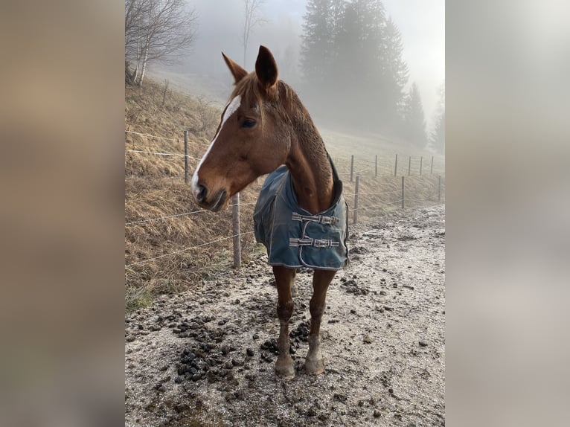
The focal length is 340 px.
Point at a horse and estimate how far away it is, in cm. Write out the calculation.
Pixel: (283, 195)
Edge pixels: (222, 52), (323, 371)
Apparent span = √((323 − 222)² + (371 − 52)²) = 335 px
Actual span ≈ 192.0 cm
Depth = focal length × actual span ÷ apparent span = 340 × 192.0 ÷ 335 = 194.9 cm
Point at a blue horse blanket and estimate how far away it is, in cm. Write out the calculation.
Pixel: (300, 226)
Edge pixels: (260, 194), (346, 262)
Apparent span = √((346 − 260)² + (262 − 194)²) = 110 px
Actual span ≈ 65.0 cm
Depth = focal length × actual span ÷ apparent span = 340 × 65.0 ÷ 110 = 200.9 cm
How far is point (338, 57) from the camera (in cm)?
298.4
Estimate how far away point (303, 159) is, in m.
1.948
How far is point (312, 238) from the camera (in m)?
1.990
